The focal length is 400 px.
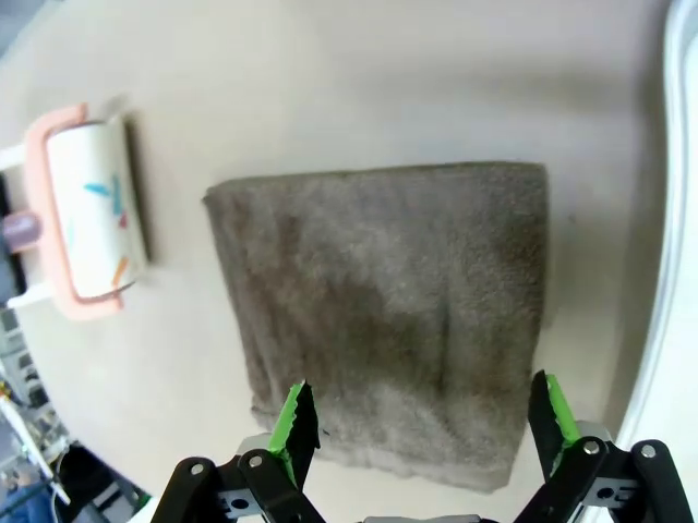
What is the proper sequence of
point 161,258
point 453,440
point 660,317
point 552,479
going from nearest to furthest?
point 552,479, point 660,317, point 453,440, point 161,258

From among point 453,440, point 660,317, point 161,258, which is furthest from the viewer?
point 161,258

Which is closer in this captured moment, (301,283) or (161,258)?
(301,283)

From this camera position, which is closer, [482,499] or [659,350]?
[659,350]

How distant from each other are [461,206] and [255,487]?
119 mm

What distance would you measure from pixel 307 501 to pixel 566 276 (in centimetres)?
12.7

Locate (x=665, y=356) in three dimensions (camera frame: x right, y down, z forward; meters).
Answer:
(0.139, 0.036, 0.129)

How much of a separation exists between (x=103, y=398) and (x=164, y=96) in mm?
358

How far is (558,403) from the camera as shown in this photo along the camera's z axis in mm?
100

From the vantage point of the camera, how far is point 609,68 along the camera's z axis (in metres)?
0.110

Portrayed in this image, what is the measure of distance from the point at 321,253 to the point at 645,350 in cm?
15.3

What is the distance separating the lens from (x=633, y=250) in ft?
0.415

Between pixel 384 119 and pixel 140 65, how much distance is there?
17.0 cm

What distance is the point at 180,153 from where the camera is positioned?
0.213 metres

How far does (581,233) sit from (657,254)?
3.4 centimetres

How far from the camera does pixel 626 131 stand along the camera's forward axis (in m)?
0.114

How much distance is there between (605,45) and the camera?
0.107m

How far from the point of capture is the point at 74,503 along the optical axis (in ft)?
5.268

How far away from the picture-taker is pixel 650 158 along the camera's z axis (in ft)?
0.370

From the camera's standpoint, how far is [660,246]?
12.0 centimetres

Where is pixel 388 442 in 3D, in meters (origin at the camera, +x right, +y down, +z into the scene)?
(0.024, 0.089, 0.196)

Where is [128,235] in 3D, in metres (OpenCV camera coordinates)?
(-0.134, -0.023, 0.224)

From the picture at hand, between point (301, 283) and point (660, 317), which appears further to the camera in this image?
point (301, 283)
